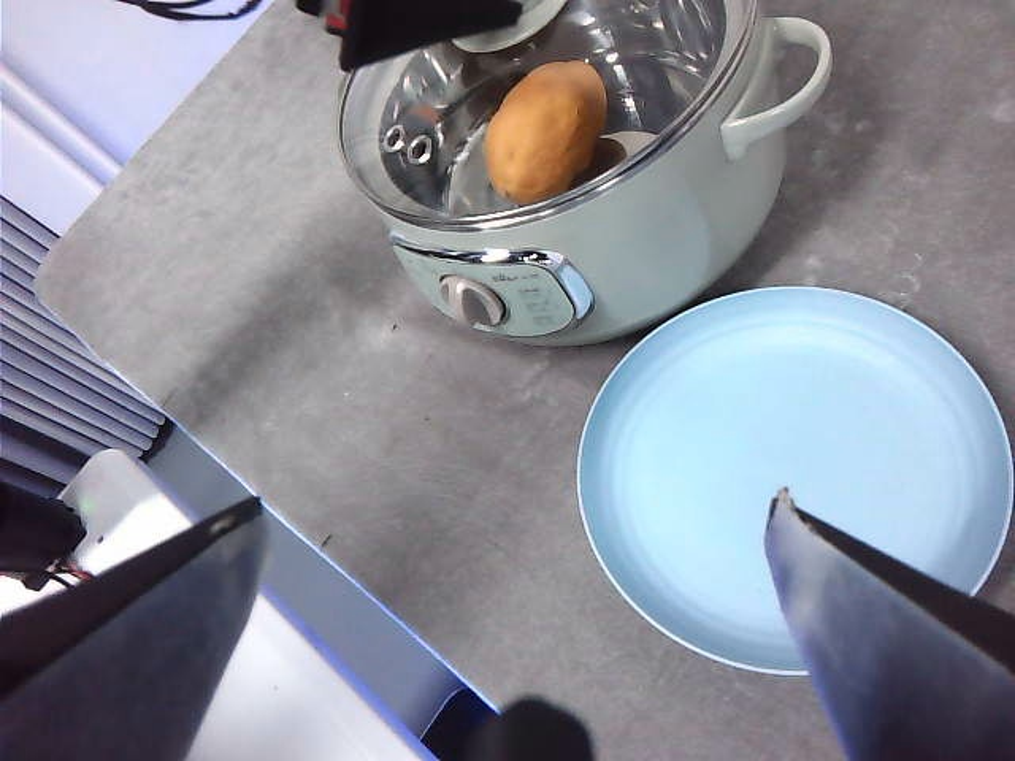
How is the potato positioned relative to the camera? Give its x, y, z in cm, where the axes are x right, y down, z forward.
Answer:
(1.5, -14.5, 41.7)
